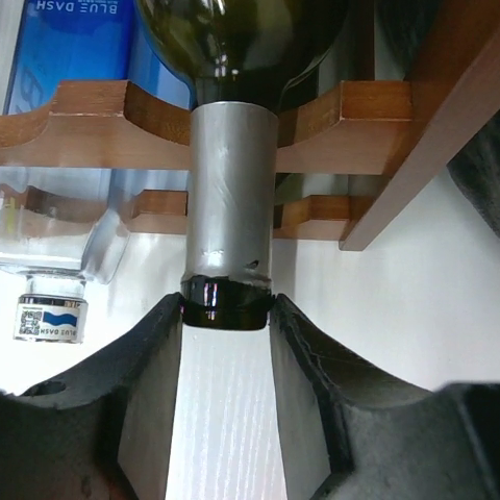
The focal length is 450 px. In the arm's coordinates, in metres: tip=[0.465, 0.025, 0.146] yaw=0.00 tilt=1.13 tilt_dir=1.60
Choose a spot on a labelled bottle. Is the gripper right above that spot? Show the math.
Labelled bottle: pixel (58, 210)
Spot straight below the gripper: (225, 302)
Offset right in the picture ≈ -0.084 m
Offset up in the picture ≈ 0.051 m
Picture right, in the arm's axes = (cos(yaw), sin(yaw)) = (cos(0.00), sin(0.00)) = (1.000, 0.000)
Picture up, in the arm's axes = (-sin(yaw), cos(yaw)) = (0.000, 1.000)
Move = offset right × picture right + offset up × picture up = -0.084 × (1.000, 0.000) + 0.051 × (0.000, 1.000) = (-0.084, 0.051) m
New position = tip + move = (0.465, 0.025) + (-0.084, 0.051) = (0.381, 0.076) m
Distance to move = √((-0.084)² + 0.051²) = 0.098 m
Lined up (within 0.02 m)? 0.098 ≥ 0.02, so no
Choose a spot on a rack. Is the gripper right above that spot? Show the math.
Rack: pixel (386, 129)
Spot straight below the gripper: (225, 302)
Offset right in the picture ≈ 0.054 m
Offset up in the picture ≈ 0.052 m
Picture right, in the arm's axes = (cos(yaw), sin(yaw)) = (cos(0.00), sin(0.00)) = (1.000, 0.000)
Picture up, in the arm's axes = (-sin(yaw), cos(yaw)) = (0.000, 1.000)
Move = offset right × picture right + offset up × picture up = 0.054 × (1.000, 0.000) + 0.052 × (0.000, 1.000) = (0.054, 0.052) m
New position = tip + move = (0.465, 0.025) + (0.054, 0.052) = (0.519, 0.077) m
Distance to move = √(0.054² + 0.052²) = 0.075 m
Lined up (within 0.02 m)? 0.075 ≥ 0.02, so no
